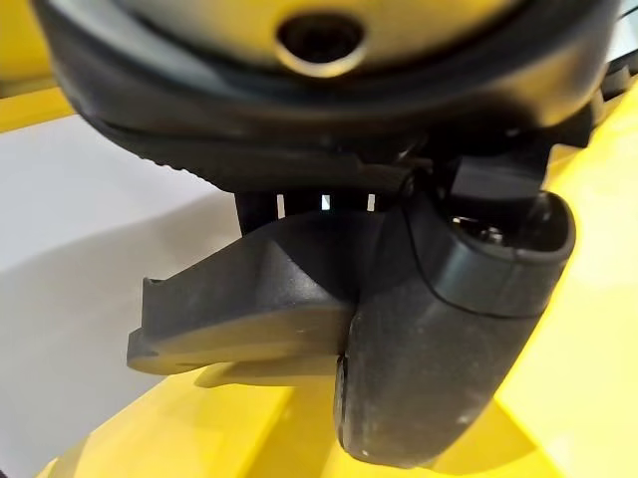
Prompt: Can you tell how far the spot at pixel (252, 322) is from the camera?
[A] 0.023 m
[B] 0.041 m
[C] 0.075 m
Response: C

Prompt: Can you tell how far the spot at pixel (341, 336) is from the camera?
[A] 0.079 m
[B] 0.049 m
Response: A

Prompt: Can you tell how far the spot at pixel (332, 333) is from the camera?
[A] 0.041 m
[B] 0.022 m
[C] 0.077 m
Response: C

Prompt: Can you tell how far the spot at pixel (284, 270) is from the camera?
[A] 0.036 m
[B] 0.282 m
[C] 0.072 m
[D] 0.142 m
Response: C

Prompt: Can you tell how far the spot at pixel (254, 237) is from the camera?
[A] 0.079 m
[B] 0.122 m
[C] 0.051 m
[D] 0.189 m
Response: A

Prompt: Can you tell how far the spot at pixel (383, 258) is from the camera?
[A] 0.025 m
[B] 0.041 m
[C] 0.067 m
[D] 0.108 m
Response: C

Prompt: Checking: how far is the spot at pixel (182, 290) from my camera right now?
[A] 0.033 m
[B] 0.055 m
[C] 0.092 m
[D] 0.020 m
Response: C

